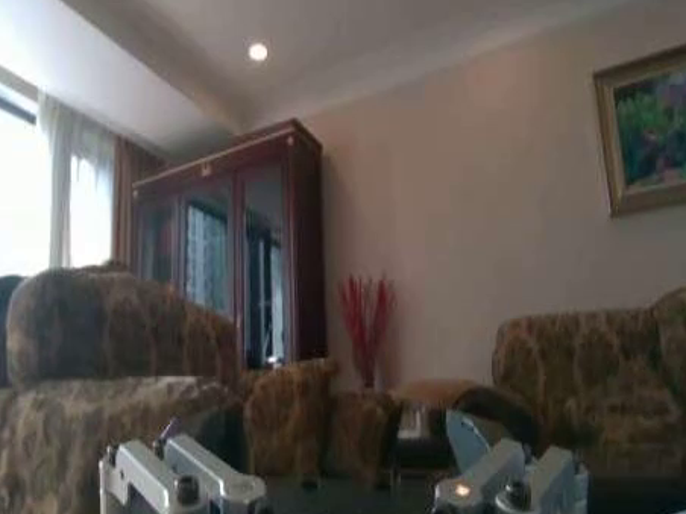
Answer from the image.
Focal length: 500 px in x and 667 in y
1. What depth would a depth sensor at the camera report for the spot at pixel column 389, row 123? Reply in plain English.
The spot at pixel column 389, row 123 appears at a camera distance of 3.42 metres.
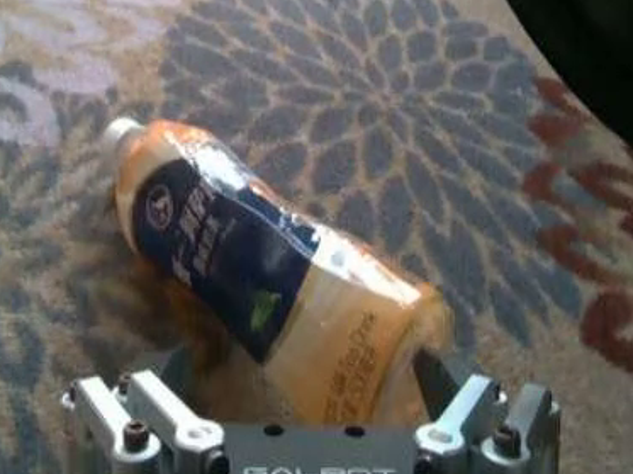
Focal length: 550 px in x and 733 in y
2. What depth would a depth sensor at the camera report for the spot at pixel column 291, row 277? Reply in plain English.
The spot at pixel column 291, row 277 appears at a camera distance of 0.23 metres.
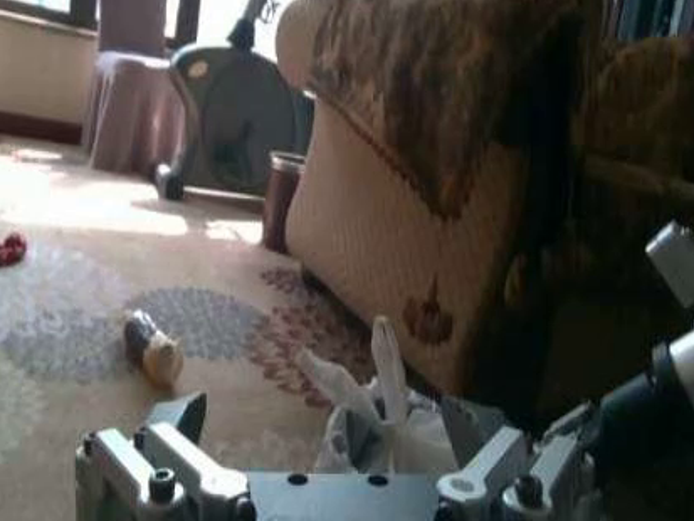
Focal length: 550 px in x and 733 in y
3. What depth would a depth sensor at the camera report for the spot at pixel column 10, row 84? Reply in plain English.
The spot at pixel column 10, row 84 appears at a camera distance of 2.73 metres.
